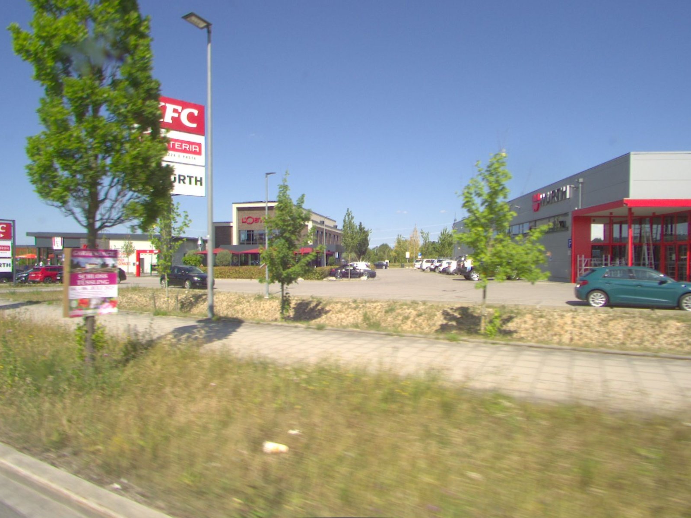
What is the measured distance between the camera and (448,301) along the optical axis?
17.7m

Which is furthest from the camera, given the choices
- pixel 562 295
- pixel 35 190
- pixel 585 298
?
pixel 562 295

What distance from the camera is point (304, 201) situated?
14.6 metres

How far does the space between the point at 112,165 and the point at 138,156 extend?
1.10 ft

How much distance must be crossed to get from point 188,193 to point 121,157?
47110 mm

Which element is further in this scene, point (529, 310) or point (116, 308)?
point (529, 310)

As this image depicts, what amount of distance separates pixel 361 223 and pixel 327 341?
1842 inches

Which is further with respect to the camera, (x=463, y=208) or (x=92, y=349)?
(x=463, y=208)

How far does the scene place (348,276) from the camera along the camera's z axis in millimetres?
38062

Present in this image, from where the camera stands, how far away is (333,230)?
6932cm

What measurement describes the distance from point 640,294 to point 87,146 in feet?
51.8

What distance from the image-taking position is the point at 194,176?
49.8m

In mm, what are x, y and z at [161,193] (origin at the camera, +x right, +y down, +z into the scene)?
(-2655, -913, 6117)

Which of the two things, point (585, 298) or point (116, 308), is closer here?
point (116, 308)

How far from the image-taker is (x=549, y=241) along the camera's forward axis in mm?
30962

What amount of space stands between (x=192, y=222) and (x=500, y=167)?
14018 mm

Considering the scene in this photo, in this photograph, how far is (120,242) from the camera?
67479 millimetres

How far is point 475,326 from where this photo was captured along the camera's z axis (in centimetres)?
1438

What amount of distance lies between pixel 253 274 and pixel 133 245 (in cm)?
3172

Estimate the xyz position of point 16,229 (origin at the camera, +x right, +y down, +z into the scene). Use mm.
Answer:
(-22159, -1889, 28488)

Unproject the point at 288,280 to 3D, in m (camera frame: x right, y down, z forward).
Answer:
(-1.98, 0.72, 14.64)

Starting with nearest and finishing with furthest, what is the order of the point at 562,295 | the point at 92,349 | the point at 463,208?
1. the point at 92,349
2. the point at 463,208
3. the point at 562,295

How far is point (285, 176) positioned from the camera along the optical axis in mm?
15378
